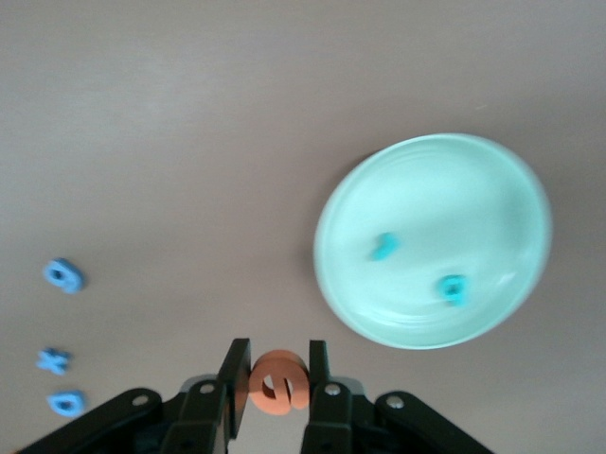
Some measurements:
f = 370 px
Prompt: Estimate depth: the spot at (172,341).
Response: 0.378m

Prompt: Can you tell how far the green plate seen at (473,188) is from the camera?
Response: 0.321m

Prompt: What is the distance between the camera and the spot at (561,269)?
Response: 0.348m

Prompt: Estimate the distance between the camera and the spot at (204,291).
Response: 0.360m

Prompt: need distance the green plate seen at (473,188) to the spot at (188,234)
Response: 0.261m

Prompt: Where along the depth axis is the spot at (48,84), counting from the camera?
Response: 0.302m

